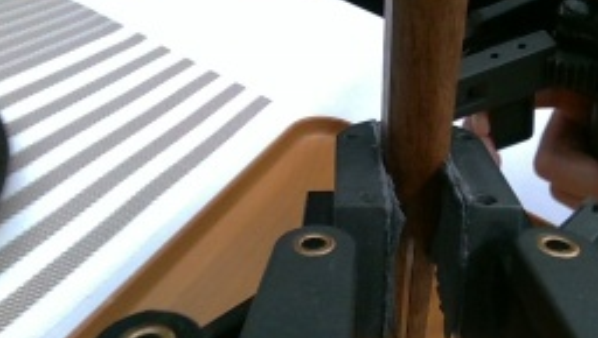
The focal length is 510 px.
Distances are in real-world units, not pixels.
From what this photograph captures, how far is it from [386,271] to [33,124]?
11.43 inches

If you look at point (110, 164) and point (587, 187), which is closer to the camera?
point (587, 187)

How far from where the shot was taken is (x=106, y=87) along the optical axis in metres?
0.35

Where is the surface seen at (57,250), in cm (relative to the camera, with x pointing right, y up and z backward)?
(-11.3, -3.8, -25.9)

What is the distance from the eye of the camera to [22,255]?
253 mm

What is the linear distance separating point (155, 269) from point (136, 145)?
0.10 meters

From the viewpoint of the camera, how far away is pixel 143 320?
0.212 feet

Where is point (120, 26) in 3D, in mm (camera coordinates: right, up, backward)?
(-139, 112, -409)

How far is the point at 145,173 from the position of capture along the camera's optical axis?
304mm

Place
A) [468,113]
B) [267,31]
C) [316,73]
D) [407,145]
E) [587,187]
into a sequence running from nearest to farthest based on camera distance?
1. [407,145]
2. [468,113]
3. [587,187]
4. [316,73]
5. [267,31]

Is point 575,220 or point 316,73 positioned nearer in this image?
point 575,220

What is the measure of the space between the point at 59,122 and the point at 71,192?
0.194ft

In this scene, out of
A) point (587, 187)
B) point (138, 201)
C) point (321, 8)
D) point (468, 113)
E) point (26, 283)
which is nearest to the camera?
point (468, 113)

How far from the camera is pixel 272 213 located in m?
0.29

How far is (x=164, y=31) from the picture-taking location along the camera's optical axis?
0.42 m

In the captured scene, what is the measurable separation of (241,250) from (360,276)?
19.4 centimetres

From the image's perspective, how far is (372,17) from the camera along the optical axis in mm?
515

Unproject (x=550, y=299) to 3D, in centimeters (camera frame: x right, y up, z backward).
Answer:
(3.0, -1.6, -5.9)

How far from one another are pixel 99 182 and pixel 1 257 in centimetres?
5.9

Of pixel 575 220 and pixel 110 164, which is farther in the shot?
pixel 110 164

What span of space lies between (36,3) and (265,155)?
240 millimetres

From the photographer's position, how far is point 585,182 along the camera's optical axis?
20.2 cm

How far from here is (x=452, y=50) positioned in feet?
0.26
